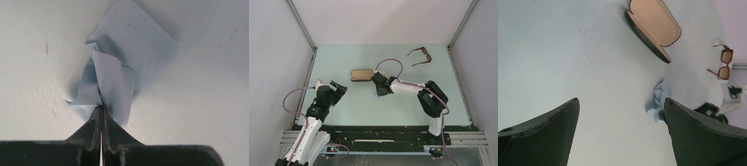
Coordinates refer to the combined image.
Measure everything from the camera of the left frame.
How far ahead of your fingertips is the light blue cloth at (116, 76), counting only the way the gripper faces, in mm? Approx. 29 mm
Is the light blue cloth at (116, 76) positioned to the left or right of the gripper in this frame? Right
